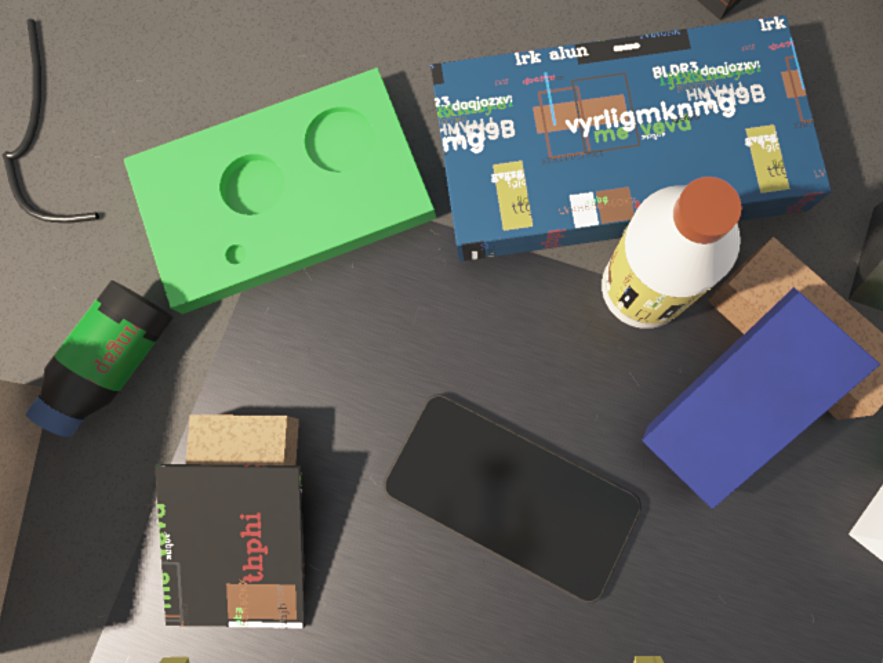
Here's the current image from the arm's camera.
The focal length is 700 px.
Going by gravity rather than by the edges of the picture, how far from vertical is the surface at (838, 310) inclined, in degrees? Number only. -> 90
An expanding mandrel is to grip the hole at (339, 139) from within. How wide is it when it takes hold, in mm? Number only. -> 49
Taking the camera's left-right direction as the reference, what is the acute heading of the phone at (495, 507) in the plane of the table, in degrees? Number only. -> 28
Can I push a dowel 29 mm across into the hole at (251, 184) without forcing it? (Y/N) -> Y
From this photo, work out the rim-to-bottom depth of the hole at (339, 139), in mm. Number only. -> 7
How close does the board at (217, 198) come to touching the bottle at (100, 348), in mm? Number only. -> 5
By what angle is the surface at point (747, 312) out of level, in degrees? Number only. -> 90
